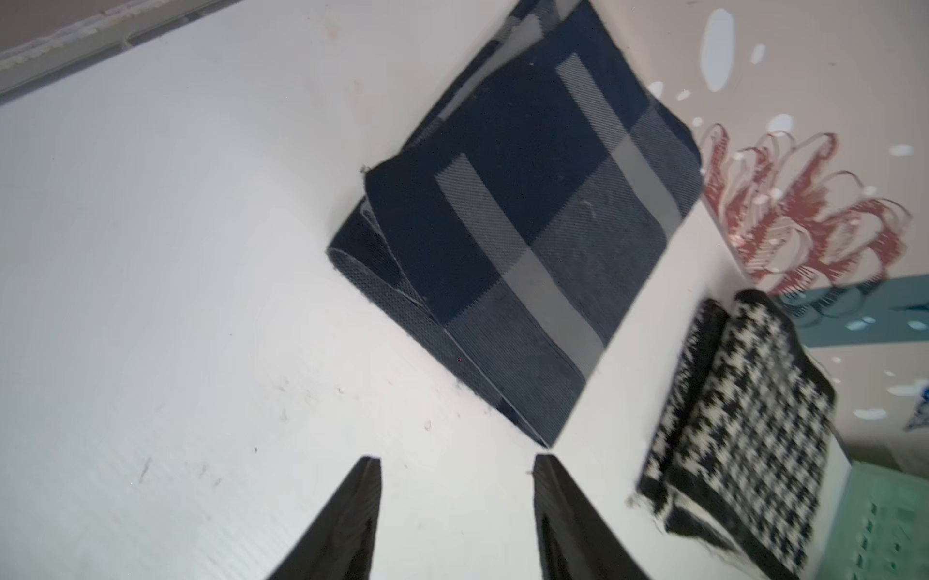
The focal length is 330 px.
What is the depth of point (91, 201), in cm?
17.0
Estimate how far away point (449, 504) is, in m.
0.227
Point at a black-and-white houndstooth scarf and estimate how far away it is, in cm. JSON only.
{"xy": [730, 480], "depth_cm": 26.4}
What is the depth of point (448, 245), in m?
0.220
